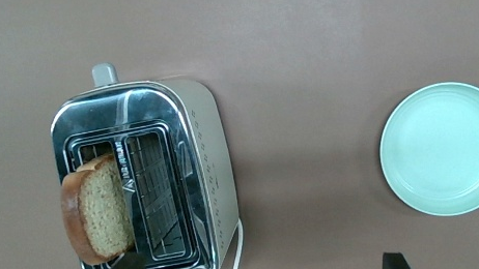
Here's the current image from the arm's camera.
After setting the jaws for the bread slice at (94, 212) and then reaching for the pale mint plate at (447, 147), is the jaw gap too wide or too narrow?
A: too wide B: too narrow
B: too narrow
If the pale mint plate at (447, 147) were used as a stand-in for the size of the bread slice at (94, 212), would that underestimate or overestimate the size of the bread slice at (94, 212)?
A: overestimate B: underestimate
A: overestimate
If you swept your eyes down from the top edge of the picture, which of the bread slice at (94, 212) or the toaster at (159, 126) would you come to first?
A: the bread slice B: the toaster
B: the toaster
